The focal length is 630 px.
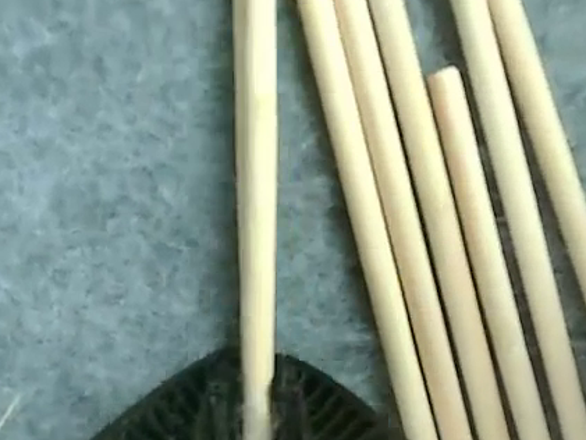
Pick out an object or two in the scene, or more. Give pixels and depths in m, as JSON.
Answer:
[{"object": "carpet", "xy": [14, 194], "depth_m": 0.111}, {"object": "loose sticks", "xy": [444, 277], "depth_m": 0.116}]

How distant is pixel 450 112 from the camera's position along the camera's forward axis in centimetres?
11.4

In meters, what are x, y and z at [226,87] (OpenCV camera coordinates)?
(-0.012, -0.024, 0.113)

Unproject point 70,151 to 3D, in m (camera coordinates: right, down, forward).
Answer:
(-0.039, -0.012, 0.111)

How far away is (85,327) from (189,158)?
0.04 metres

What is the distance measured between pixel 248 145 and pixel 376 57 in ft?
0.09

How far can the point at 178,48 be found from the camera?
111 millimetres

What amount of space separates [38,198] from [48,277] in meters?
0.01

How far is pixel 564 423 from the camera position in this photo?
12.3 centimetres

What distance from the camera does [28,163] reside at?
0.11 m

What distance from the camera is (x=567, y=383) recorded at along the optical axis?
0.12 m

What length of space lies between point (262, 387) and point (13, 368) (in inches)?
1.79

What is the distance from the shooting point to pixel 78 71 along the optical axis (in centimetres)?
11.0

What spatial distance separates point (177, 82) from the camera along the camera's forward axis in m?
0.11

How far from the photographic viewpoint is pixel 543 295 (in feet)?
0.39
